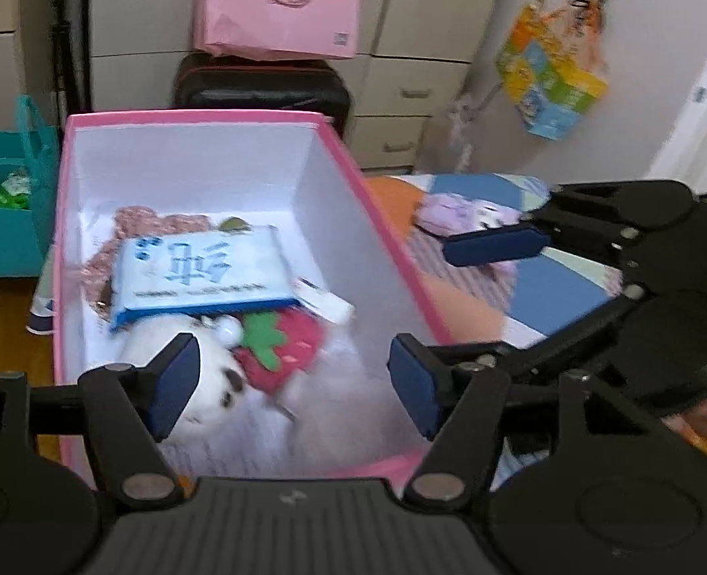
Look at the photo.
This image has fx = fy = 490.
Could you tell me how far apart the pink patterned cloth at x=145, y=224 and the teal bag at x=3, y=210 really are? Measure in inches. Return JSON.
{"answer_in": 23.7}
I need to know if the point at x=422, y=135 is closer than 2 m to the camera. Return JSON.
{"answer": true}
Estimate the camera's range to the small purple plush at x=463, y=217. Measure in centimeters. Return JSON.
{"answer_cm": 48.0}
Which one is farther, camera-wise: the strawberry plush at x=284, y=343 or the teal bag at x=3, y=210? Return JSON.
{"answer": "teal bag"}
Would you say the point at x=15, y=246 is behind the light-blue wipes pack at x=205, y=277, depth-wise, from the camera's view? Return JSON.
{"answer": true}
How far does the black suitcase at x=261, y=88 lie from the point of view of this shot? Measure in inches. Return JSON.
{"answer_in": 34.8}
